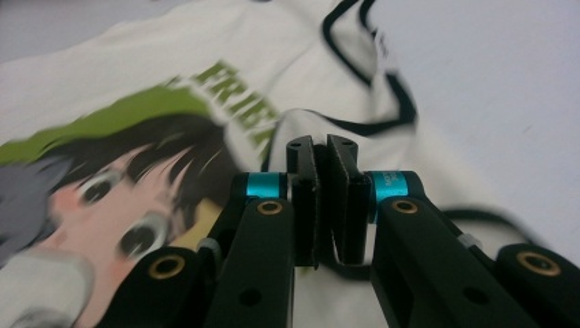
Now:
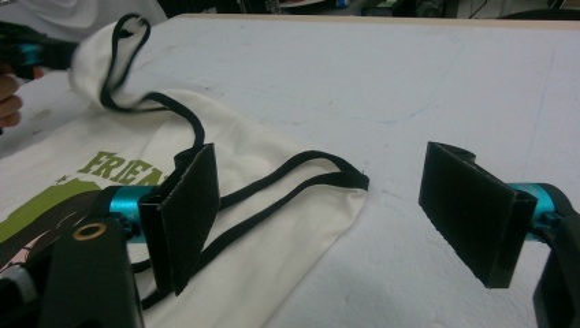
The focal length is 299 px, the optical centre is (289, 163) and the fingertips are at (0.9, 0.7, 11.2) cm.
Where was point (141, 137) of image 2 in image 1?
[275, 58]
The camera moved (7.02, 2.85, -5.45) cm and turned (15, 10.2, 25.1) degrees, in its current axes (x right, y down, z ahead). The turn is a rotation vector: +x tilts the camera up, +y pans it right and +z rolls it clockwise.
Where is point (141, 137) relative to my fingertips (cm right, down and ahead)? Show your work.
Same point in image 1: (275, 58)
Lens distortion: small
Without the rotation = (275, 58) rotated by (-15, -10.2, -25.1) degrees = (198, 163)
Shift in x = 198 − 141 = 57 px
Pixels from centre = 198 − 289 = -91 px
Depth = (focal length × move right − pixels from centre × move ahead) / shift = (299 × 7.02 − (-91) × (-5.45)) / 57 = (2098.98 − 495.95) / 57 = 1603.03 / 57 = 28.1 cm
Right of the camera = (x − centre x) × depth / focal length = (141 − 289) × 28.1 / 299 = -13.9 cm
Down from the camera = (y − centre y) × depth / focal length = (137 − 163) × 28.1 / 299 = -2.4 cm
Offset = (right, down, depth) − fingertips = (-13.9, -2.4, 28.1) − (0.9, 0.7, 11.2) = (-14.8, -3.1, 16.9) cm
Would the fingertips close on that exact spot? no
